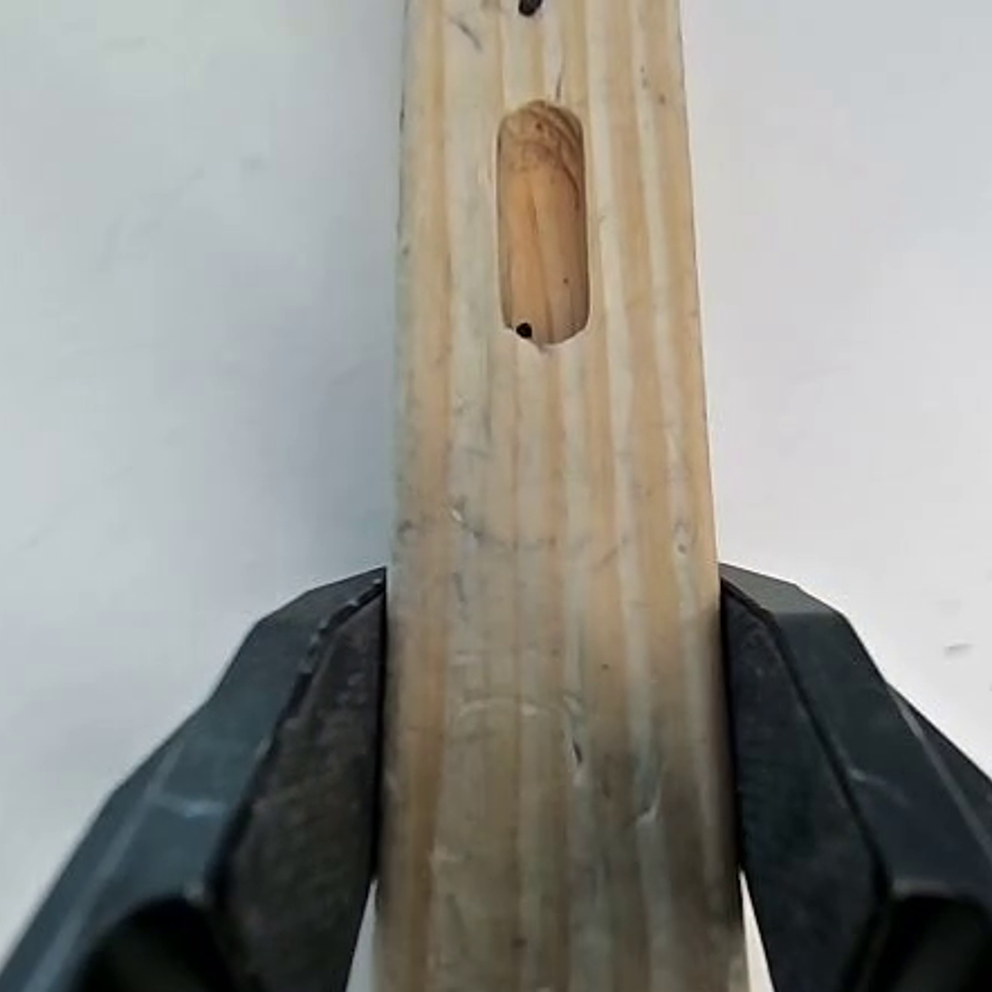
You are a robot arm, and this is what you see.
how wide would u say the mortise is 12 mm
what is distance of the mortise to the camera 95 mm
